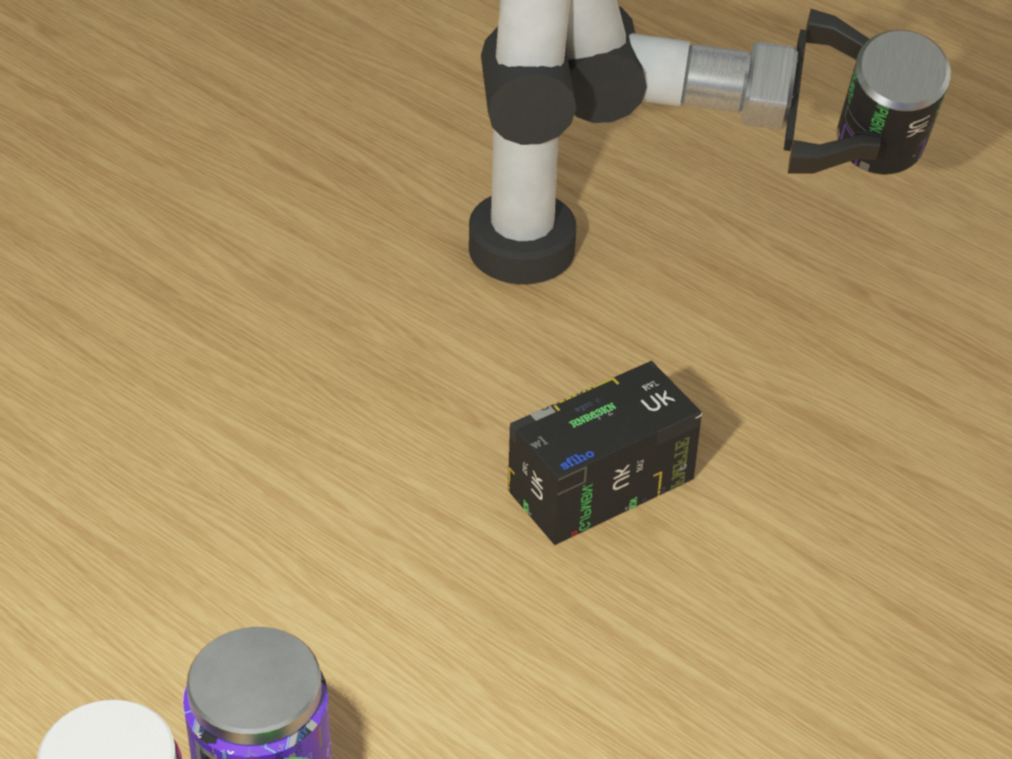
The additional distance from the camera to the point at (220,160), beyond the box at pixel (603,451), is 0.34 metres.
From where the picture was taken, the jar at pixel (256,698) is about 1.27 metres away.
As far as I can tell, the can at pixel (896,97) is 1.62 metres from the camera.
